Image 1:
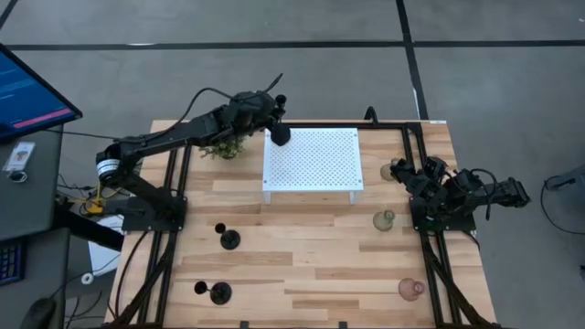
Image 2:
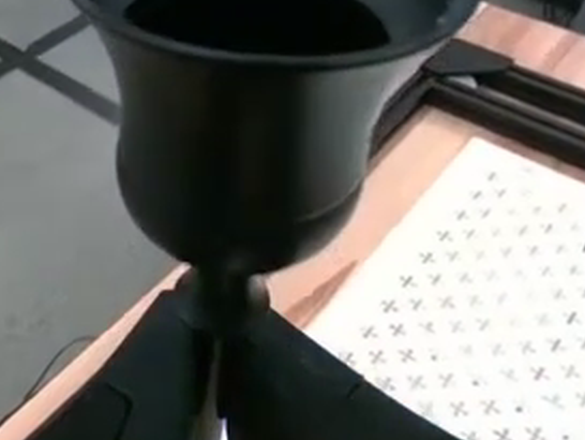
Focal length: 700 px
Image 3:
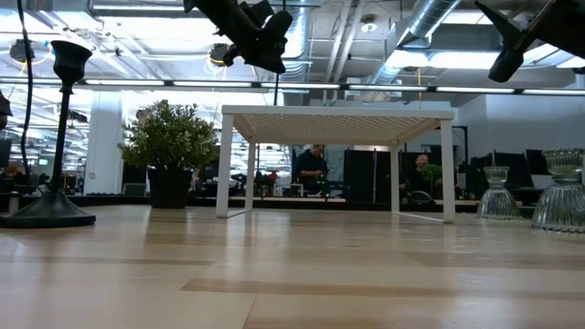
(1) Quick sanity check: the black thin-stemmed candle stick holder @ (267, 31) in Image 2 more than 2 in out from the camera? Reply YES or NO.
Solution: YES.
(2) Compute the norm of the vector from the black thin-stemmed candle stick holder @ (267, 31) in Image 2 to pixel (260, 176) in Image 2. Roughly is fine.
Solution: 1 in.
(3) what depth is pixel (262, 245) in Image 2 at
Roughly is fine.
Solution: 3 in.
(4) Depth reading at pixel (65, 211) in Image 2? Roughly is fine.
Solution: 64 in.
